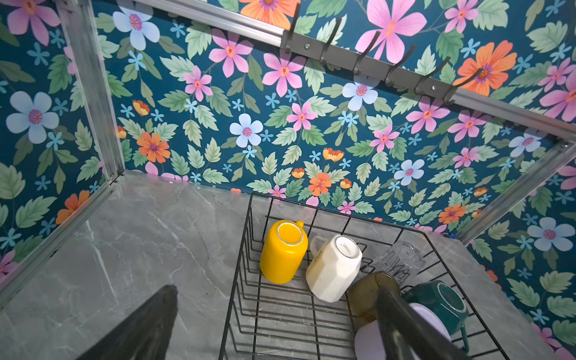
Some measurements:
1. If you tore the picture into two strips with a vertical tear separating the dark green mug seen at (433, 294) from the yellow mug seen at (285, 248), which strip would the dark green mug seen at (433, 294) be on, the right or left strip?
right
2. If we want the dark green mug seen at (433, 294) and the yellow mug seen at (285, 248) less likely to touch, which way should the yellow mug seen at (285, 248) be nudged sideways in the picture, left or right?
left
